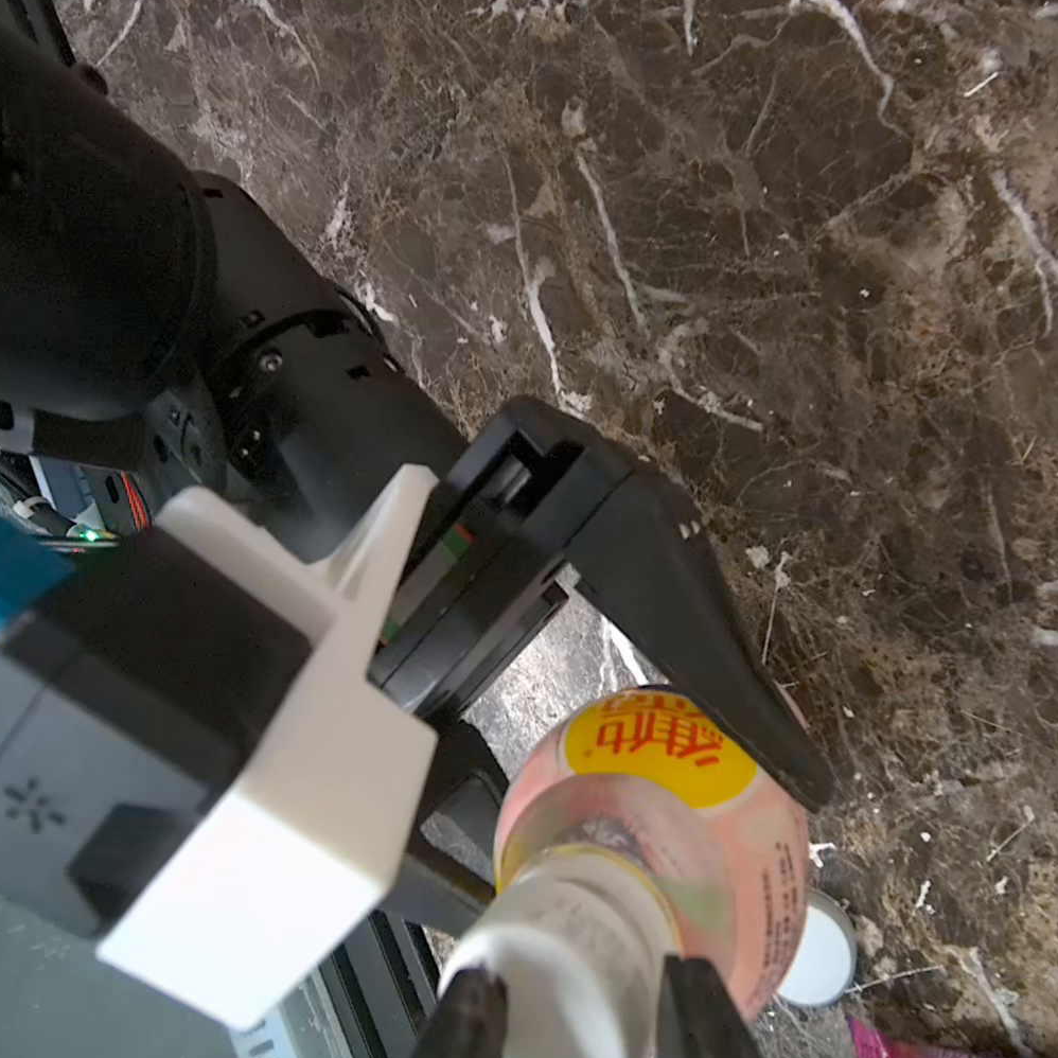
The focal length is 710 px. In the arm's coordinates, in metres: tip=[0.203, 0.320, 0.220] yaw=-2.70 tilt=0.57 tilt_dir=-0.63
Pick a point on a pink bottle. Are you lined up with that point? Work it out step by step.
Pink bottle: at (647, 838)
Where the gripper would land: (591, 996)
Gap right in the picture ≈ -0.001 m
Gap up in the picture ≈ 0.009 m
Picture right, in the arm's axes = (cos(yaw), sin(yaw)) = (cos(-2.70), sin(-2.70)) = (-0.904, -0.427)
Picture up, in the arm's axes = (-sin(yaw), cos(yaw)) = (0.427, -0.904)
Move = gap right × picture right + gap up × picture up = -0.001 × (-0.904, -0.427) + 0.009 × (0.427, -0.904) = (0.005, -0.008) m
Goal = tip + move = (0.203, 0.320) + (0.005, -0.008) = (0.208, 0.312) m
Length of the move = √(0.005² + (-0.008)²) = 0.009 m
Lined up (within 0.02 m)? 0.009 < 0.02, so yes
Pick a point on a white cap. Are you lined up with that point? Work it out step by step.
White cap: at (824, 965)
Where the gripper would land: (591, 996)
Gap right in the picture ≈ 0.033 m
Gap up in the picture ≈ -0.078 m, ignoring height (the point only appears above the landing spot because of the viewpoint)
Picture right, in the arm's axes = (cos(yaw), sin(yaw)) = (cos(-2.70), sin(-2.70)) = (-0.904, -0.427)
Picture up, in the arm's axes = (-sin(yaw), cos(yaw)) = (0.427, -0.904)
Move = gap right × picture right + gap up × picture up = 0.033 × (-0.904, -0.427) + (-0.078) × (0.427, -0.904) = (-0.063, 0.056) m
Goal = tip + move = (0.203, 0.320) + (-0.063, 0.056) = (0.140, 0.376) m
Length of the move = √((-0.063)² + 0.056²) = 0.084 m
Lined up (within 0.02 m)? 0.084 ≥ 0.02, so no
